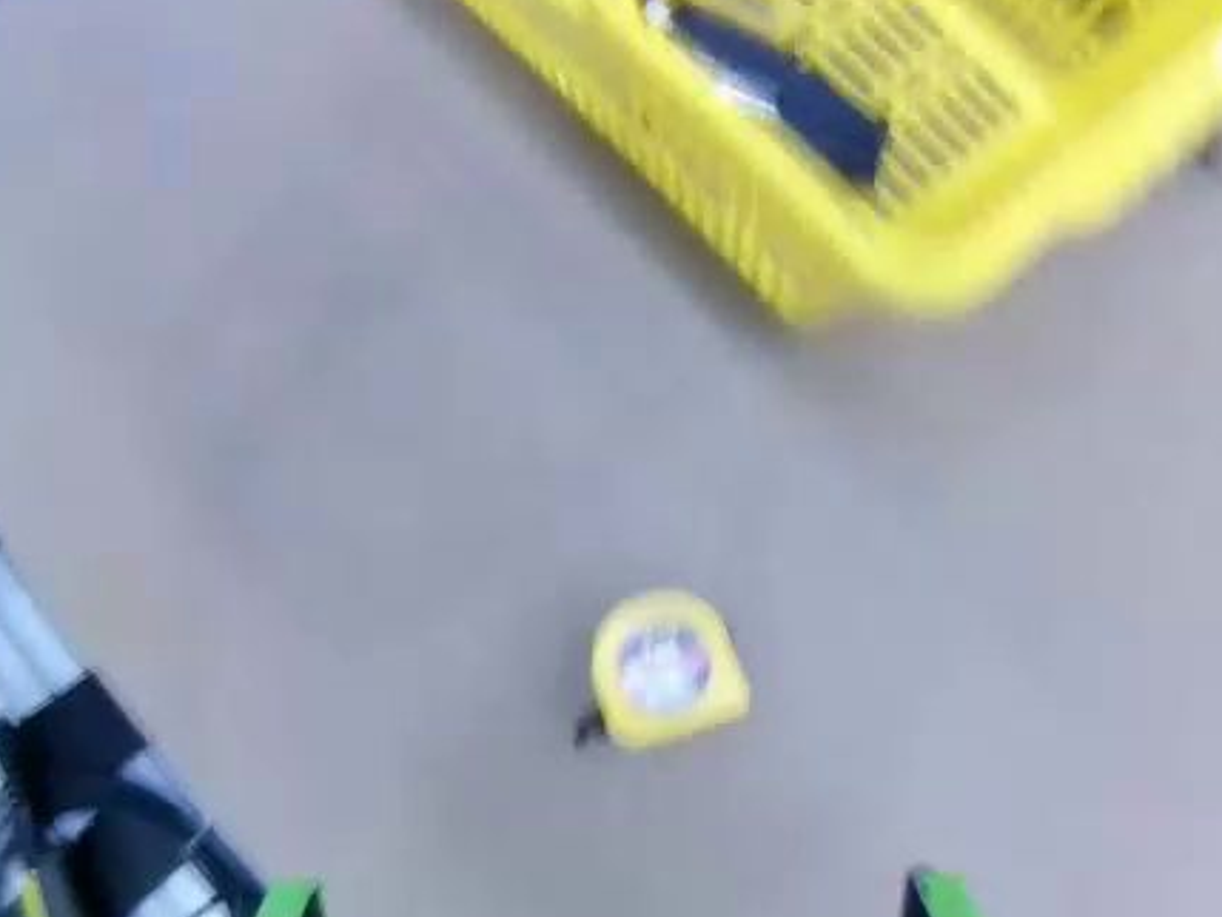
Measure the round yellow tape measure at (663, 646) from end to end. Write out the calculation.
True size ~ 6.3 cm
Edges: (663, 590), (663, 744)
Size in the image = 744 - 590 = 154 px
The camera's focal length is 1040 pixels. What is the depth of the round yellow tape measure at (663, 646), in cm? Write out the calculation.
Depth = focal length * true size / size in the image = 1040 * 6.3 / 154 = 42.5 cm
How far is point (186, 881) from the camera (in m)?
0.583
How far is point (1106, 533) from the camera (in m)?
0.444
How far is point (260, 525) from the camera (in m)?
0.449
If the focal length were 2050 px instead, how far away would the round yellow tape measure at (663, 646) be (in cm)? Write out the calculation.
Depth = focal length * true size / size in the image = 2050 * 6.3 / 154 = 83.9 cm
